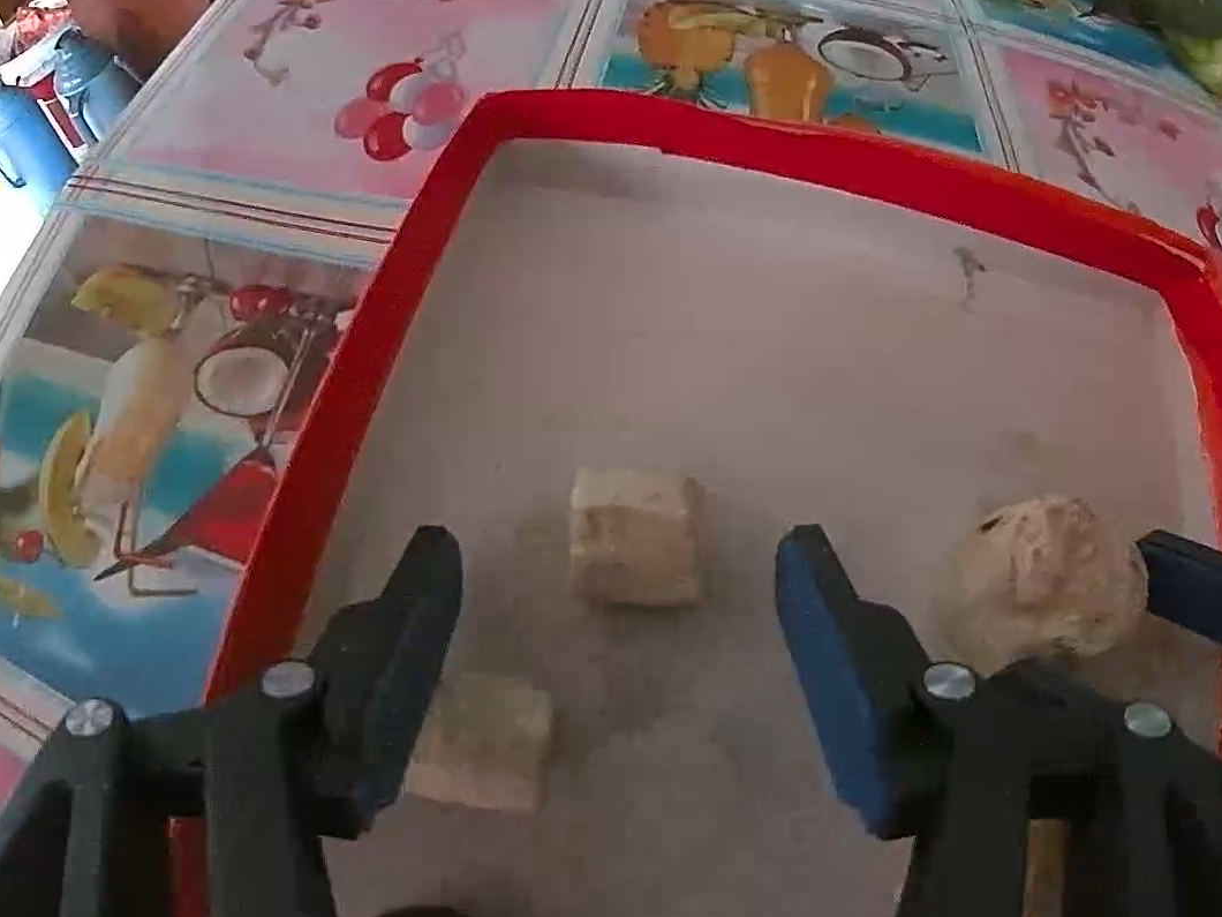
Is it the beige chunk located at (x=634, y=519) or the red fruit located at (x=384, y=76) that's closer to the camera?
The beige chunk.
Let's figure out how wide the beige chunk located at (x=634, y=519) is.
Roughly 2.0 cm.
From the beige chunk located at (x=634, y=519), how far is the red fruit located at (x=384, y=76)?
Roughly 16.6 cm.
